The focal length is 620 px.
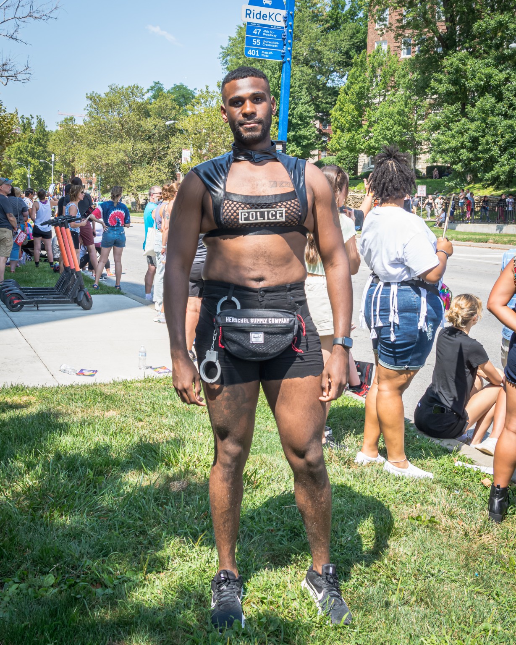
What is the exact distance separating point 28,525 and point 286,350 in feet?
5.79

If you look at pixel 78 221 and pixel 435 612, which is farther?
pixel 78 221

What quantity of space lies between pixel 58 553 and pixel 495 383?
356 cm

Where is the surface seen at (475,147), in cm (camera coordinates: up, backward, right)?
(927, -3281, 1153)

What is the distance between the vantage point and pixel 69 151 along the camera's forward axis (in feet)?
259

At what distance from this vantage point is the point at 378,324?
409cm

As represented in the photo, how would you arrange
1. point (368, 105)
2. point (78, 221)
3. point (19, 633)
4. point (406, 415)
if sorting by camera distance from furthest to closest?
1. point (368, 105)
2. point (78, 221)
3. point (406, 415)
4. point (19, 633)

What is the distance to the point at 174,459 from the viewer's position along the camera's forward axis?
13.5ft

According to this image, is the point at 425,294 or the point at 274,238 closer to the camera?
the point at 274,238

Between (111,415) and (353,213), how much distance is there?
2.76 m

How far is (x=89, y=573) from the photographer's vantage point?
2.93m

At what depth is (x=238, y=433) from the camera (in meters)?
2.65

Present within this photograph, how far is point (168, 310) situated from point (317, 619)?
1453mm

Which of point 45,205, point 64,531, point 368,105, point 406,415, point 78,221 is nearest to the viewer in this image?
point 64,531

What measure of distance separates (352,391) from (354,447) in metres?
1.48

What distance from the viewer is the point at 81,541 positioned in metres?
3.17

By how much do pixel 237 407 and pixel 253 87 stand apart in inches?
53.2

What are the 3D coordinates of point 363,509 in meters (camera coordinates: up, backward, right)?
(-1.08, -3.57, 0.61)

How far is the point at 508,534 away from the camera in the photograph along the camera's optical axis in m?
3.39

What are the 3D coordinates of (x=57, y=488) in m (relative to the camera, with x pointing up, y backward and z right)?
(-0.98, -3.66, -1.18)

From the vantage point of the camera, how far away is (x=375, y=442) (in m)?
4.38

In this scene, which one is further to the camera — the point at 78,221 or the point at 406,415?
the point at 78,221

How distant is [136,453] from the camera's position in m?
4.21
